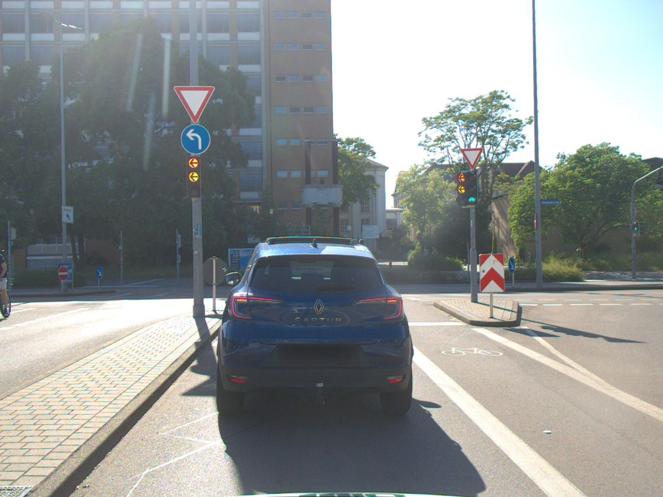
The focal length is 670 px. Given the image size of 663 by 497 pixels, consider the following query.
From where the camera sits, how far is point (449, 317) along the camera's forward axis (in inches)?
585

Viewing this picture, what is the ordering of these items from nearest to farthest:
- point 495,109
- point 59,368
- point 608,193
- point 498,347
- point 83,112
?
1. point 59,368
2. point 498,347
3. point 608,193
4. point 83,112
5. point 495,109

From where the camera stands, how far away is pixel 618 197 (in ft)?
137

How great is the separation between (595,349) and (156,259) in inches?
1964

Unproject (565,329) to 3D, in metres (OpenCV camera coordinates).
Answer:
(4.41, 1.46, 12.72)

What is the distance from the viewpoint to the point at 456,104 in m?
67.1

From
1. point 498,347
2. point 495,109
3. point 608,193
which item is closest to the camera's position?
point 498,347

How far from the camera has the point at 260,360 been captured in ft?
18.5

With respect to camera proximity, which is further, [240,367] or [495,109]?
[495,109]

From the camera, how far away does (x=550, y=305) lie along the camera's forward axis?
55.4ft

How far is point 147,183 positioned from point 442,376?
148 feet

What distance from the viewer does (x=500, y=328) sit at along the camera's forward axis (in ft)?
42.7

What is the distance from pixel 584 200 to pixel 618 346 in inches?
1334

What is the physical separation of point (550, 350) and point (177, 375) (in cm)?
568

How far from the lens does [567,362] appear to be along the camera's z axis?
924cm

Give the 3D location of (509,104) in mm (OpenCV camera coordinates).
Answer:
(18356, -14210, 69482)

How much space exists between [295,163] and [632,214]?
41.4m

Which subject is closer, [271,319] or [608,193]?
[271,319]

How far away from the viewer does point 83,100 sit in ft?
169

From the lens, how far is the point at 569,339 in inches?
443

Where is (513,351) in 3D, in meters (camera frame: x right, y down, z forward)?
(2.72, 1.46, 10.06)

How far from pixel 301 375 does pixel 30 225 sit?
1799 inches
